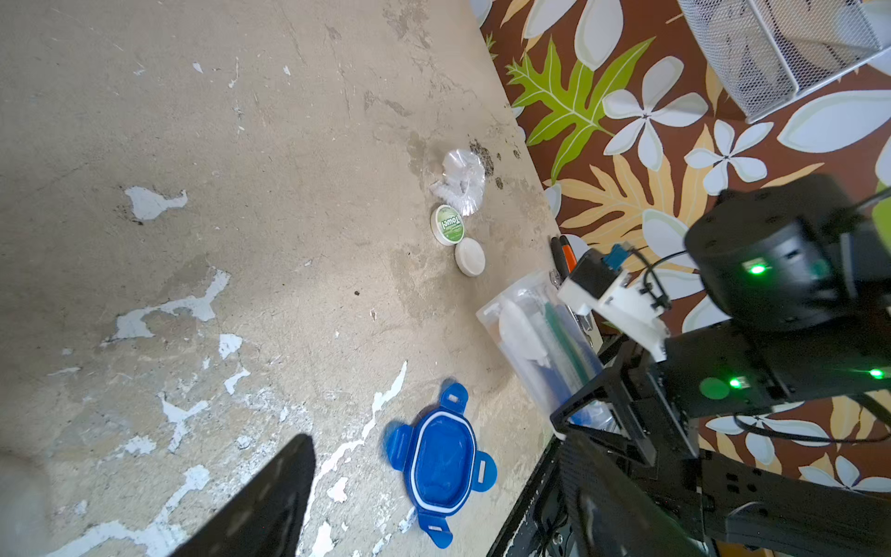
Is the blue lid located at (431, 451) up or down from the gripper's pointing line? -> down
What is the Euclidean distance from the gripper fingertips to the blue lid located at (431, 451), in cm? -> 22.2
